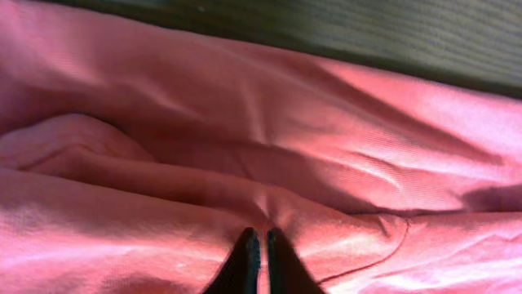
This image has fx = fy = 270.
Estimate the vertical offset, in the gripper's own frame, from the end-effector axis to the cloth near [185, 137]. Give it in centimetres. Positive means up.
+2.6

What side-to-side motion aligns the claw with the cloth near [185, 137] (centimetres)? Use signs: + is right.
-3.3

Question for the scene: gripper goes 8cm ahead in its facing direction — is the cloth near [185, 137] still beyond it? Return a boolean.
false

